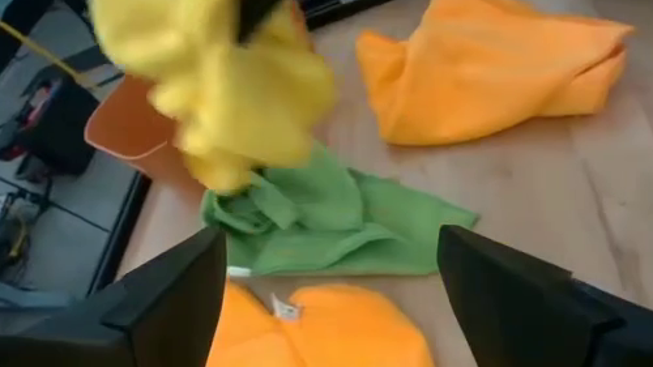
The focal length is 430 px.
[request] Is the cloth at pixel <496, 64> on the right-hand or left-hand side of the orange towel at pixel <337, 357> in this picture?
[reply] right
[request] In the photo, does the cloth at pixel <496, 64> lie right or left of the yellow towel at pixel <247, 94>?
[reply] right
[request] Does pushing the gripper 200 mm ahead make its fingertips undershoot the cloth at pixel <496, 64>? Yes or no?
[reply] yes
[request] Does pushing the gripper 200 mm ahead make its fingertips undershoot the yellow towel at pixel <247, 94>? Yes or no?
[reply] no
[request] If the gripper moves 96 mm straight forward, do its fingertips overshoot the position level with the orange towel at pixel <337, 357>? Yes or no?
[reply] no
[request] quick one: in the image, would the cloth at pixel <496, 64> go down or up to get to the orange towel at pixel <337, 357>?
[reply] down
[request] If someone slid the yellow towel at pixel <247, 94> over to the orange towel at pixel <337, 357>, would it travel up or down in the frame?
[reply] down
